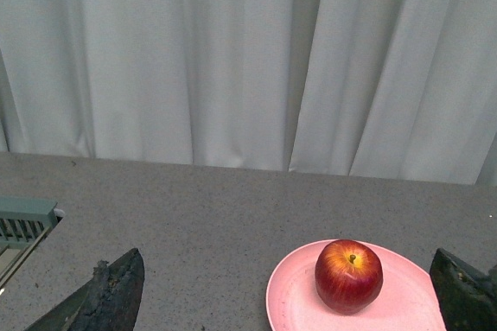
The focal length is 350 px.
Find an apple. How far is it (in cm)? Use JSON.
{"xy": [347, 271], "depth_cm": 38.3}
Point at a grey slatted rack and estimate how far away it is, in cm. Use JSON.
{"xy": [11, 224], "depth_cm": 56.4}
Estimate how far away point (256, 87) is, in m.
0.62
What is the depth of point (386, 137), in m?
0.66
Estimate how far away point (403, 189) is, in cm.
69.1
